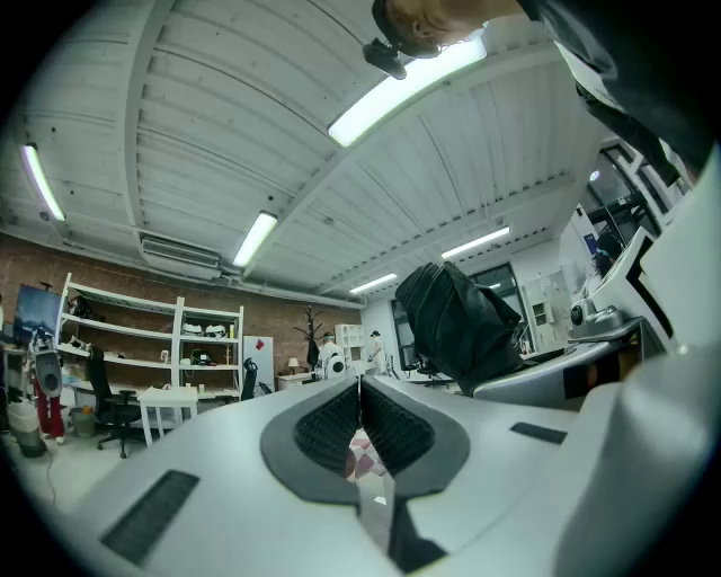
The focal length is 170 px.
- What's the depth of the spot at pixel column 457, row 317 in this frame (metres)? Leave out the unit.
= 0.13
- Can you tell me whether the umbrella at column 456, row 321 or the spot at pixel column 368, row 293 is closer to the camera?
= umbrella at column 456, row 321
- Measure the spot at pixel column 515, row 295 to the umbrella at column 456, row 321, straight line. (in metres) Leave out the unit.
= 5.18
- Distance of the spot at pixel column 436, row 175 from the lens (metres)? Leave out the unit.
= 1.68
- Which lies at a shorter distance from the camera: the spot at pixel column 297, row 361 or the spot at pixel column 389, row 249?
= spot at pixel column 389, row 249
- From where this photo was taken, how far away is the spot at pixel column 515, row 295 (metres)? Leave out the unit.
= 3.49
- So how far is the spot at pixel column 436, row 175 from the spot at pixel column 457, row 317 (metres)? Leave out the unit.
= 2.24
